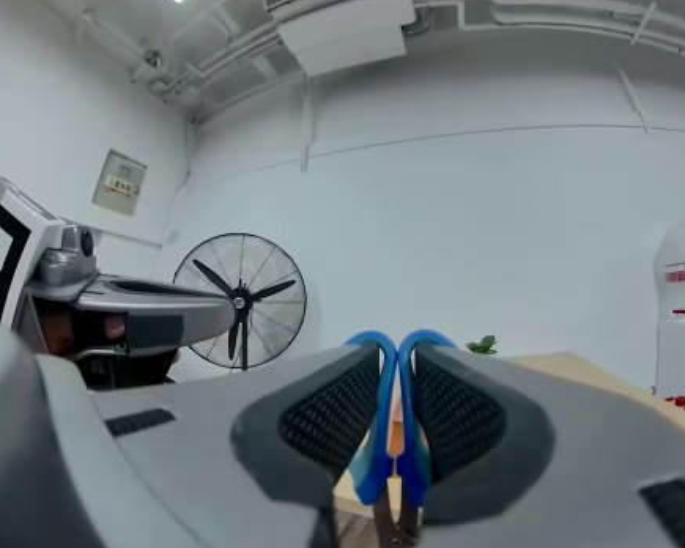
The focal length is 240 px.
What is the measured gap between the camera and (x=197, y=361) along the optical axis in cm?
200.0

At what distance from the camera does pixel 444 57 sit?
4.100 feet

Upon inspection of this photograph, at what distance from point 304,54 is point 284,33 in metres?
0.215

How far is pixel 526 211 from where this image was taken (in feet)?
3.229

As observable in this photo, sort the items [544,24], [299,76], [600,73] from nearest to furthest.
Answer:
[544,24] → [600,73] → [299,76]

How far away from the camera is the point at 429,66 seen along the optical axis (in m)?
1.305

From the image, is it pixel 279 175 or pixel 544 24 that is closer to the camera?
pixel 544 24

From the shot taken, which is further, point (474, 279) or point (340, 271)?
point (340, 271)

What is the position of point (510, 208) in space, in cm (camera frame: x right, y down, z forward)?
(89.0, -32.8, 102.5)

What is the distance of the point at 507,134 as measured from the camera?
1035 millimetres

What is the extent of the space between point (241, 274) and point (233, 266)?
60 millimetres

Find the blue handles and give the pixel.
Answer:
(386,407)

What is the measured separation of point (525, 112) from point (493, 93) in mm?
265

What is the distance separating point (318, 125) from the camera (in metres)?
1.683

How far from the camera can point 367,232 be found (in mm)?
1398

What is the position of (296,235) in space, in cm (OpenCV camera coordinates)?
(-31.2, -25.4, 162.6)

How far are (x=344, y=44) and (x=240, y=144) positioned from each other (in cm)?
132.5

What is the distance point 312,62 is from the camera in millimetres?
1386
